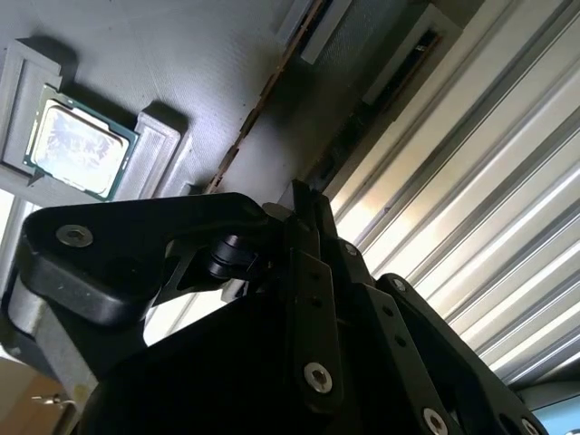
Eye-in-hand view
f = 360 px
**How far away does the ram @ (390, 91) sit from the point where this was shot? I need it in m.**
0.128

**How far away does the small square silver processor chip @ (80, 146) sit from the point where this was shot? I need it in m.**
0.141

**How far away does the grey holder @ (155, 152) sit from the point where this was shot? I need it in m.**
0.146

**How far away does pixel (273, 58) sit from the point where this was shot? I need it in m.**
0.136

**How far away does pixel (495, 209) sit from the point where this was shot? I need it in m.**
0.181

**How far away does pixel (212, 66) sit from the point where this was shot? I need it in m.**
0.138

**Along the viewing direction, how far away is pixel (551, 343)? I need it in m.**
0.231

